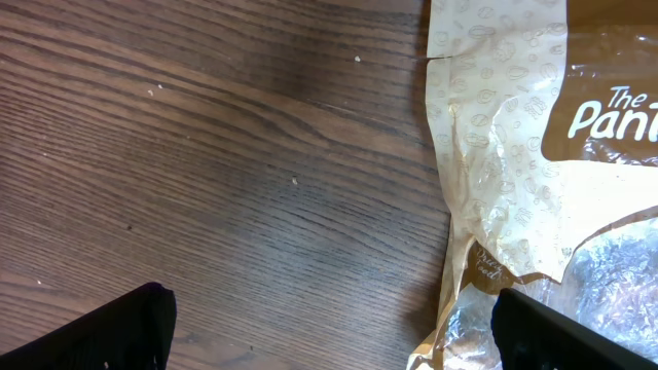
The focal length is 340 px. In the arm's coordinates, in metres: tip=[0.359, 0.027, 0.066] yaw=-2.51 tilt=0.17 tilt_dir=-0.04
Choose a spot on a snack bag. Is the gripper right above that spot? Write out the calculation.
Snack bag: pixel (542, 72)
Spot straight below the gripper: (349, 203)
Offset right in the picture ≈ 0.065 m
Offset up in the picture ≈ 0.063 m
Picture right, in the arm's axes = (cos(yaw), sin(yaw)) = (cos(-2.51), sin(-2.51)) = (-0.807, -0.590)
Picture up, in the arm's axes = (-sin(yaw), cos(yaw)) = (0.590, -0.807)
Move = offset right * picture right + offset up * picture up = 0.065 * (-0.807, -0.590) + 0.063 * (0.590, -0.807) = (-0.015, -0.089) m
Goal = tip + move = (0.359, 0.027) + (-0.015, -0.089) = (0.344, -0.062) m
Length of the move = sqrt((-0.015)^2 + (-0.089)^2) = 0.090 m
Lined up (within 0.02 m)? 0.090 >= 0.02, so no
